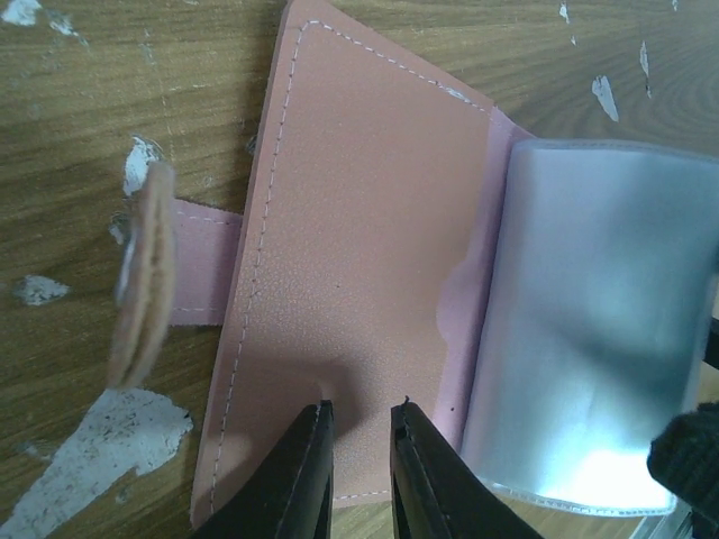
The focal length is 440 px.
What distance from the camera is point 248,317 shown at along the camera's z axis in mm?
85

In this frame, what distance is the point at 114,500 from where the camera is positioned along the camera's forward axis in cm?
7.8

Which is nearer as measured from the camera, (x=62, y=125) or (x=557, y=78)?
(x=62, y=125)

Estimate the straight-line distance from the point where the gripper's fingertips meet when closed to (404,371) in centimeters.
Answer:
2.2

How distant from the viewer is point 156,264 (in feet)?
0.256

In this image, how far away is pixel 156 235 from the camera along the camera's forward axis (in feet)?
0.254

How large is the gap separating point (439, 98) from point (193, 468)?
0.322 ft

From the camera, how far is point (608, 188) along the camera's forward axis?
0.111 meters

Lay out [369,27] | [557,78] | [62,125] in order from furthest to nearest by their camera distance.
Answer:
[557,78], [369,27], [62,125]

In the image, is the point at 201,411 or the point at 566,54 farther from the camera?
the point at 566,54

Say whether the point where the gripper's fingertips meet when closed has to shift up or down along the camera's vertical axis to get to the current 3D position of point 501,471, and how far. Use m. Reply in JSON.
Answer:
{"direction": "down", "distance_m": 0.019}

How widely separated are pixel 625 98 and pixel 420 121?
114mm

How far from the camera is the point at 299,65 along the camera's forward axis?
83 millimetres

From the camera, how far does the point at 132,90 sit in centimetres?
7.3

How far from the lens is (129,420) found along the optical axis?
0.256ft

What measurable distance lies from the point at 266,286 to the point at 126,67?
44 millimetres

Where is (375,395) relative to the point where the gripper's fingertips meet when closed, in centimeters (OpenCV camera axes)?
(0.4, -0.5, 1.1)

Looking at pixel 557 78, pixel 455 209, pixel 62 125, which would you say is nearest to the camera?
pixel 62 125

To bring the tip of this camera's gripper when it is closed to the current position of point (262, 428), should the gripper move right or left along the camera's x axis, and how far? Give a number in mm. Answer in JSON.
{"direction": "left", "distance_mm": 20}

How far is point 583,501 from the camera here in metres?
0.112

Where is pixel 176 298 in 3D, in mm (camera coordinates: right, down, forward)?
(-33, 4, 80)

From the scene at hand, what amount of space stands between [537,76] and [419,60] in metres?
0.055

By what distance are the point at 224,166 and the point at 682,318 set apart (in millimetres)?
114

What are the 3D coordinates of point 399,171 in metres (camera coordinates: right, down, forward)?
(0.010, -0.024, 0.101)

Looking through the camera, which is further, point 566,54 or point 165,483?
point 566,54

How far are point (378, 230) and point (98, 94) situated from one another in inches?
2.29

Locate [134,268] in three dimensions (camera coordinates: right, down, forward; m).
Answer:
(-0.039, -0.001, 0.076)
